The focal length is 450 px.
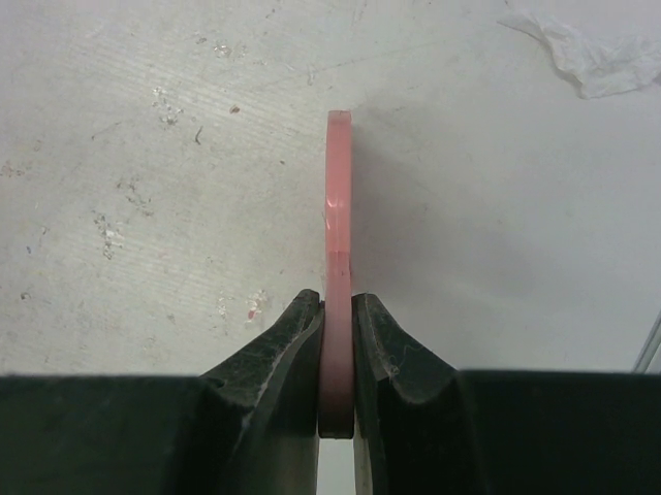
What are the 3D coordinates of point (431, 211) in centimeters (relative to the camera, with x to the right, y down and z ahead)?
(6.5, -2.3, 28.7)

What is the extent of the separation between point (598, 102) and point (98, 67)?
0.312 metres

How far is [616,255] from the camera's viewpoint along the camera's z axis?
290 mm

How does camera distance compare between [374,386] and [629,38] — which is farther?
[629,38]

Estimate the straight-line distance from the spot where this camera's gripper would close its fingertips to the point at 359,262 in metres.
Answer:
0.144

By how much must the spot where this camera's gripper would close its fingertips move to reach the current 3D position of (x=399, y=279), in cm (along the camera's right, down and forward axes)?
(4.3, 0.3, 14.4)

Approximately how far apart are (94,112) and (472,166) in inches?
9.40

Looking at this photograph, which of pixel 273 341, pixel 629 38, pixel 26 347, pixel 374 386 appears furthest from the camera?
pixel 26 347

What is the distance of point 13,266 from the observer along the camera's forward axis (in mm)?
296

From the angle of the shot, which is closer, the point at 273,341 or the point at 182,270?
the point at 273,341

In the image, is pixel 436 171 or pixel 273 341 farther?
pixel 436 171

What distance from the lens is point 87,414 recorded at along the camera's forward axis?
0.031m

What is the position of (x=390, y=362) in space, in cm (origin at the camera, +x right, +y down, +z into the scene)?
(1.1, 2.2, 8.4)

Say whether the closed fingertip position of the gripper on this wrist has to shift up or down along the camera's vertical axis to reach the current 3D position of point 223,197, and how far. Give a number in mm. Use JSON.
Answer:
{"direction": "up", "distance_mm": 50}

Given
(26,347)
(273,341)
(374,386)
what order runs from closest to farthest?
(374,386) → (273,341) → (26,347)

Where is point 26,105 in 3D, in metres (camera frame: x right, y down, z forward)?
(-0.188, -0.088, 0.281)

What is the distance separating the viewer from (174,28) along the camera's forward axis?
272 millimetres

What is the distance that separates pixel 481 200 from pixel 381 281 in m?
0.083

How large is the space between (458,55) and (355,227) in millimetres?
124

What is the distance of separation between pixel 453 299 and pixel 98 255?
0.234m

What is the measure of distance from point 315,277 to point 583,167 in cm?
18.7

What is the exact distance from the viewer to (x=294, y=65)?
10.81 inches

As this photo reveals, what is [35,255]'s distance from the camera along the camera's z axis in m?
0.295

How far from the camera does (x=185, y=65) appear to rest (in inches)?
10.85

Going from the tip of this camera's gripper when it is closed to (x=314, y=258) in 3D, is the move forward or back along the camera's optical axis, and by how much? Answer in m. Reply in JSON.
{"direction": "forward", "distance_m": 0.143}

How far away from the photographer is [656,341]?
0.985 feet

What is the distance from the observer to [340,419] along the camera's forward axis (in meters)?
0.111
